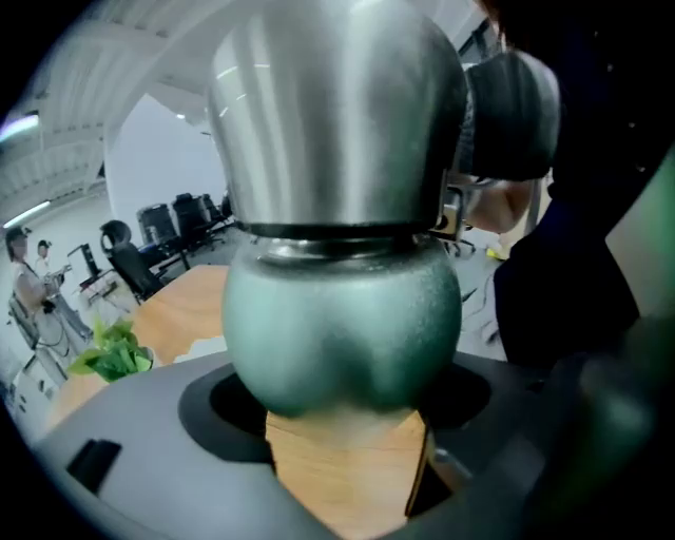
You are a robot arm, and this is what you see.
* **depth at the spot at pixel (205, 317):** 36.7 centimetres
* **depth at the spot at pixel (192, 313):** 37.8 centimetres
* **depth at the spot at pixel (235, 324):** 5.5 centimetres
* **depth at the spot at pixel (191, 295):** 46.1 centimetres
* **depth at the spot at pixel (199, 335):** 30.9 centimetres
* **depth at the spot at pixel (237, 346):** 5.5 centimetres
